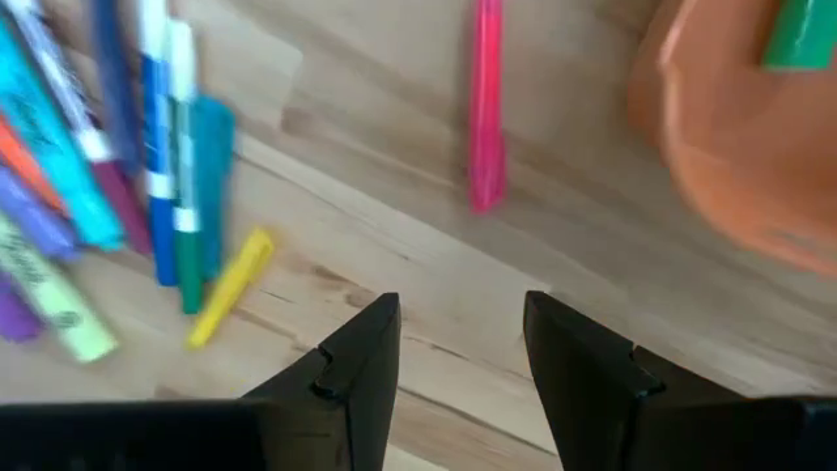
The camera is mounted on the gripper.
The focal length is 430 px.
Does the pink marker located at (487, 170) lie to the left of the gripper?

no

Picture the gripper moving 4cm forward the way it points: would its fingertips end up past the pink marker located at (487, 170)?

no

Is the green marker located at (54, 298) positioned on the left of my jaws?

yes

